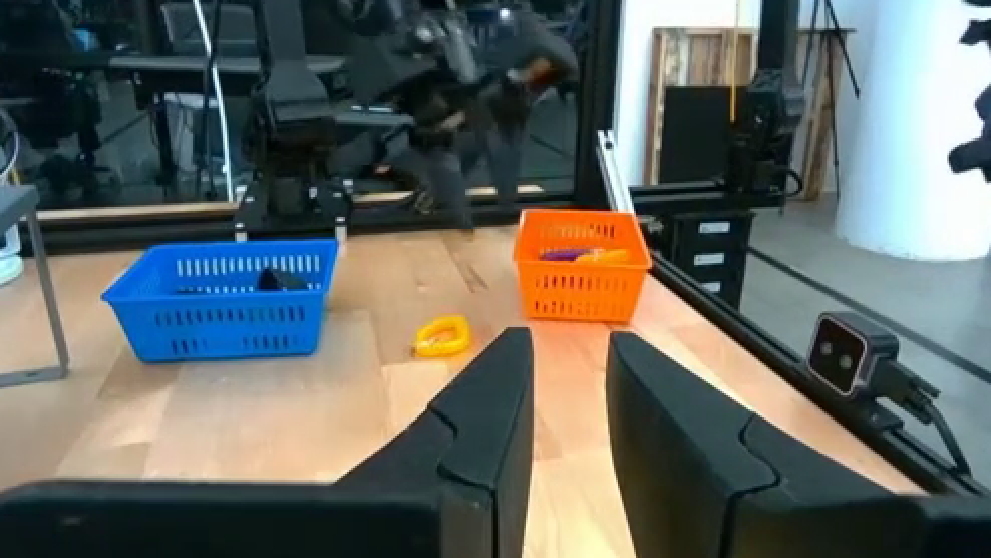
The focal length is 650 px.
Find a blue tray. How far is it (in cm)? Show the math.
Position in the image: (191, 308)
Edge pixels: (111, 306), (326, 295)
Apparent span = sqrt((326 - 111)**2 + (306 - 295)**2) = 215 px
True span ~ 14.2 cm
Depth = focal length * true span / apparent span = 650 * 14.2 / 215 = 42.9 cm
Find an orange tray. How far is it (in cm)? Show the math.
Position in the image: (570, 290)
Edge pixels: (515, 262), (648, 268)
Apparent span = sqrt((648 - 515)**2 + (268 - 262)**2) = 133 px
True span ~ 10.6 cm
Depth = focal length * true span / apparent span = 650 * 10.6 / 133 = 51.8 cm
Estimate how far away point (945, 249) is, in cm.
249.0
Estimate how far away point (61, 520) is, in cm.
3.6
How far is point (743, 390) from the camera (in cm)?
43.5
